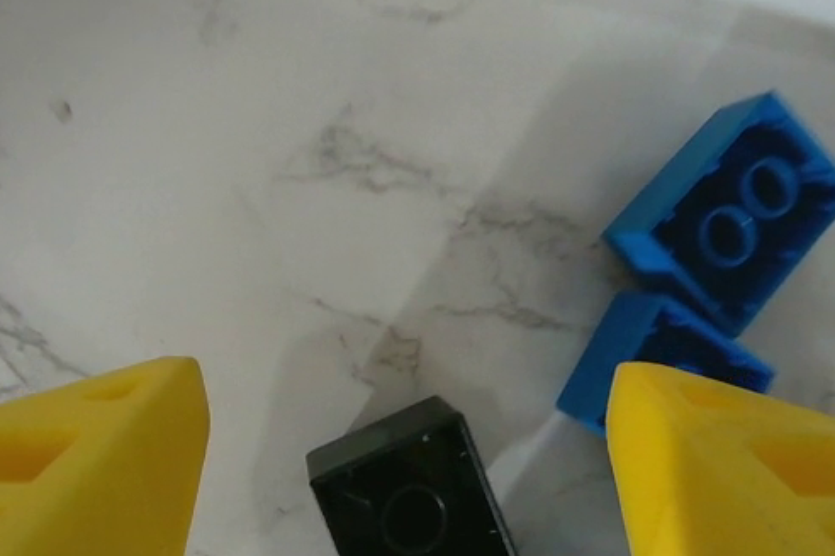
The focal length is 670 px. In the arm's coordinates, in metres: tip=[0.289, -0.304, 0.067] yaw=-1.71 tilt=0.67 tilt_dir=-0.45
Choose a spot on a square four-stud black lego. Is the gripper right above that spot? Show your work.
Square four-stud black lego: pixel (416, 528)
Going straight down, the gripper lands at: (351, 348)
Gap right in the image ≈ 0.010 m
Gap up in the image ≈ -0.032 m
Image right, in the arm's axes = (cos(yaw), sin(yaw)) = (cos(-1.71), sin(-1.71)) = (-0.139, -0.990)
Image up, in the arm's axes = (-sin(yaw), cos(yaw)) = (0.990, -0.139)
Move = gap right × image right + gap up × image up = 0.010 × (-0.139, -0.990) + (-0.032) × (0.990, -0.139) = (-0.033, -0.005) m
New position = tip + move = (0.289, -0.304) + (-0.033, -0.005) = (0.256, -0.309) m
Length of the move = √((-0.033)² + (-0.005)²) = 0.033 m
Lined up (within 0.02 m)? 0.033 ≥ 0.02, so no
